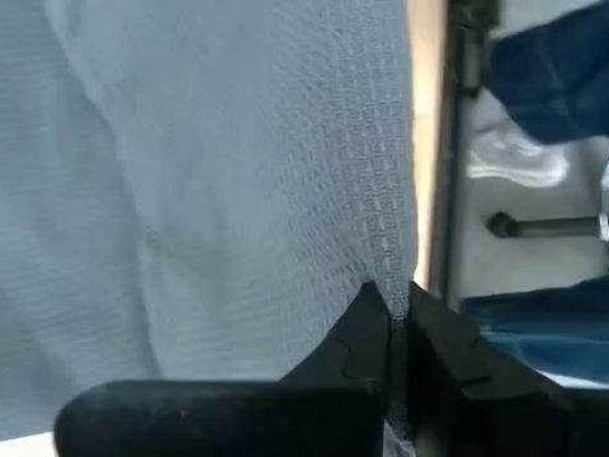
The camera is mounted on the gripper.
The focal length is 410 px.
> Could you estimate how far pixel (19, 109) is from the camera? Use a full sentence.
The estimated depth of pixel (19, 109) from the camera is 0.207 m.
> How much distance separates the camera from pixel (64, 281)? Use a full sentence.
The distance from the camera to pixel (64, 281) is 0.201 m.
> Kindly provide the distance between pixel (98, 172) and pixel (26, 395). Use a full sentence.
distance from pixel (98, 172) to pixel (26, 395) is roughly 0.106 m
